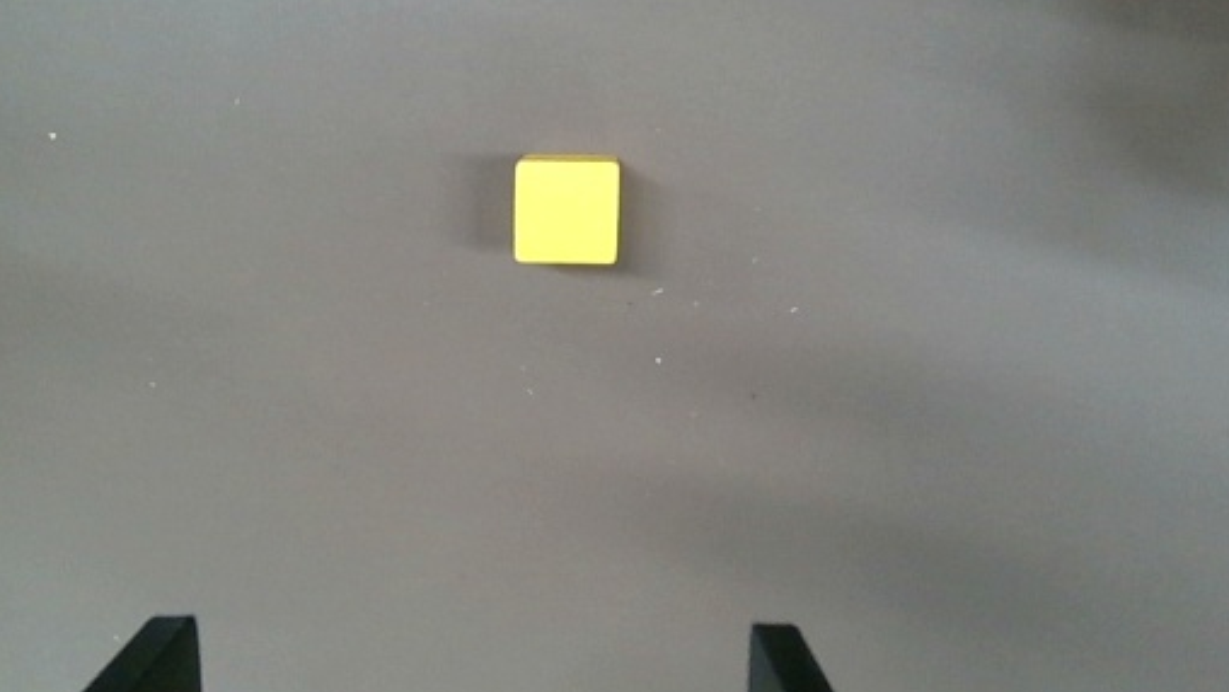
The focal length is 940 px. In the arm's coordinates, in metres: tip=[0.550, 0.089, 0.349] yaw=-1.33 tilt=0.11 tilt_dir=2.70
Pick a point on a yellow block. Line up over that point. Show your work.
Yellow block: at (564, 192)
Going straight down, the gripper lands at: (563, 285)
Gap right in the image ≈ 0.003 m
Gap up in the image ≈ 0.055 m
Image right, in the arm's axes = (cos(yaw), sin(yaw)) = (cos(-1.33), sin(-1.33)) = (0.238, -0.971)
Image up, in the arm's axes = (-sin(yaw), cos(yaw)) = (0.971, 0.238)
Move = gap right × image right + gap up × image up = 0.003 × (0.238, -0.971) + 0.055 × (0.971, 0.238) = (0.054, 0.010) m
New position = tip + move = (0.550, 0.089) + (0.054, 0.010) = (0.604, 0.099) m
Length of the move = √(0.054² + 0.010²) = 0.055 m
Lined up to begin with (within 0.02 m)? 0.055 ≥ 0.02, so no
